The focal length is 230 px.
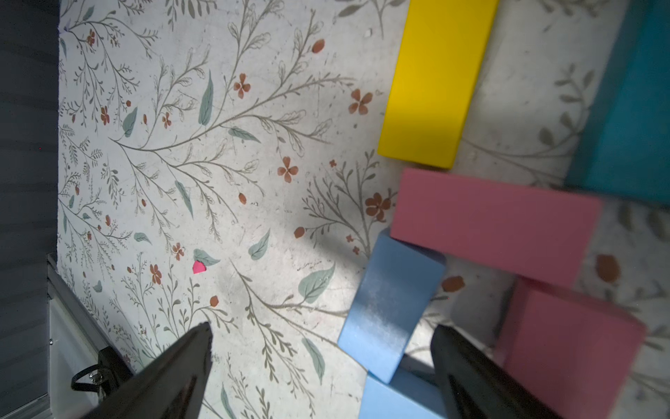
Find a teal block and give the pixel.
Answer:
(630,119)

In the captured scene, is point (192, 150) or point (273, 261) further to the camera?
point (192, 150)

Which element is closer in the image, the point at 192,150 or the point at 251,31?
the point at 251,31

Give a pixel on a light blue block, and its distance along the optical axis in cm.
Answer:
(391, 308), 10.5 cm

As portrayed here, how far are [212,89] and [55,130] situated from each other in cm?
33.3

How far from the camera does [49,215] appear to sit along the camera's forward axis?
0.366m

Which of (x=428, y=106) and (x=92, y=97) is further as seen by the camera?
(x=92, y=97)

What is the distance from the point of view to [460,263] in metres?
0.104

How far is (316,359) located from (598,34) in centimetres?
18.4

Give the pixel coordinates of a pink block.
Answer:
(493, 220)

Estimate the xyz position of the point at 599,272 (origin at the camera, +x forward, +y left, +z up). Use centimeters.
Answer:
(8.4, -9.9, -2.3)

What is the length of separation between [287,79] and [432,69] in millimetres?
82

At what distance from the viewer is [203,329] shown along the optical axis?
0.095 meters

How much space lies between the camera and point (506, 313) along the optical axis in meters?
0.098

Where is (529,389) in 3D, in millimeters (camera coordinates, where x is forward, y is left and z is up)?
(84, -74, -62)

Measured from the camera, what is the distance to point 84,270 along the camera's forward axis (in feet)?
0.997

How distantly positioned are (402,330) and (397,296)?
0.014 metres

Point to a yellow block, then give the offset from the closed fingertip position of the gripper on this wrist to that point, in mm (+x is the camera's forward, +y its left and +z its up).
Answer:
(434, 83), offset (-6, -41, 94)

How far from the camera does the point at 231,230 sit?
17.0cm

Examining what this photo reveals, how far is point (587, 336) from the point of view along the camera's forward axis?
76 mm

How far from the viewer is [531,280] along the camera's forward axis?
0.089m
